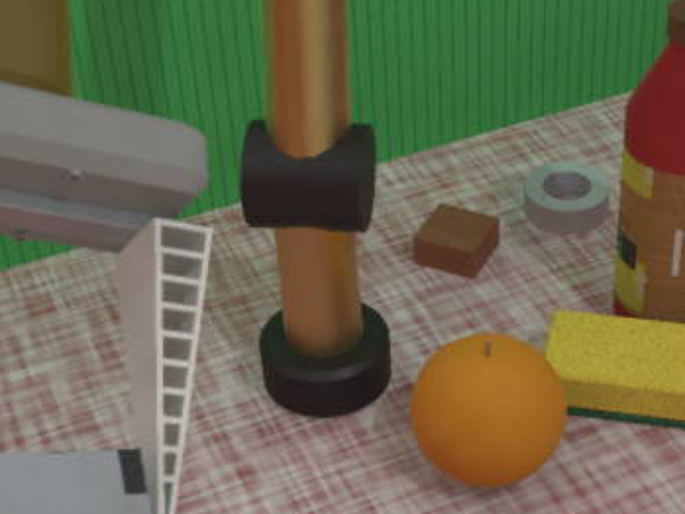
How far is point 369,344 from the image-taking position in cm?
88.3

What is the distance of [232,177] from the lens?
110.4cm

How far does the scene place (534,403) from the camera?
0.796 m

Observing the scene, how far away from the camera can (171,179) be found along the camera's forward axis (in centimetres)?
47.2
